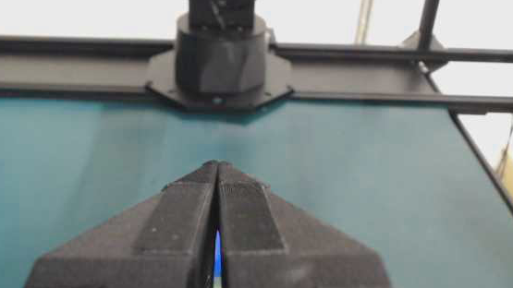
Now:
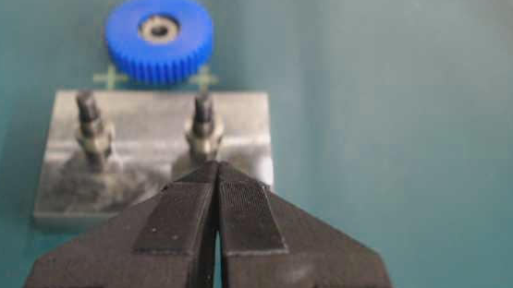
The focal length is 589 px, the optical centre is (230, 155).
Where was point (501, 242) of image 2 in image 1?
out of view
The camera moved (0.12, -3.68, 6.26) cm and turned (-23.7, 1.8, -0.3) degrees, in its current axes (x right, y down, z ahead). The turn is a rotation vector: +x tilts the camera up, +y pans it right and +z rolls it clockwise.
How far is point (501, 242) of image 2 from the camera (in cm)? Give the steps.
Same point in image 1: out of view, so can't triangulate
Estimated depth ~ 37.8 cm
